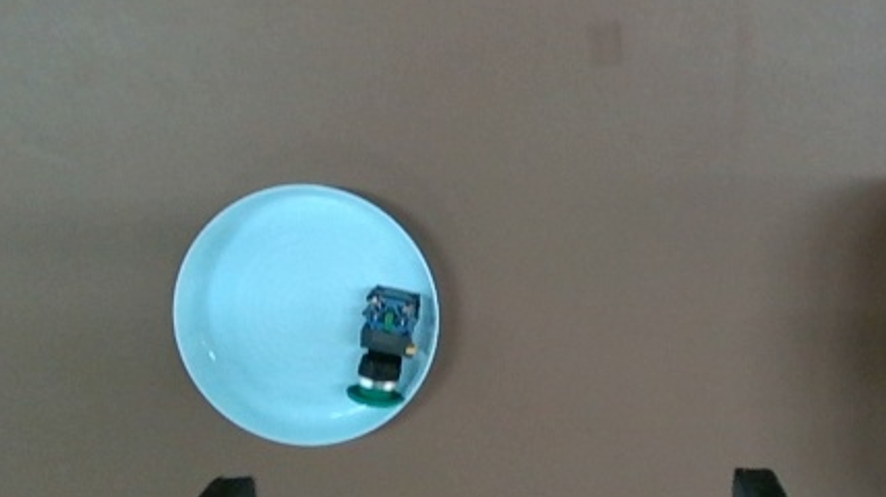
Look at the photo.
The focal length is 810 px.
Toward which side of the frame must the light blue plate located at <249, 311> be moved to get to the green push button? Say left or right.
right

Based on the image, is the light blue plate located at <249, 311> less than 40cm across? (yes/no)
yes

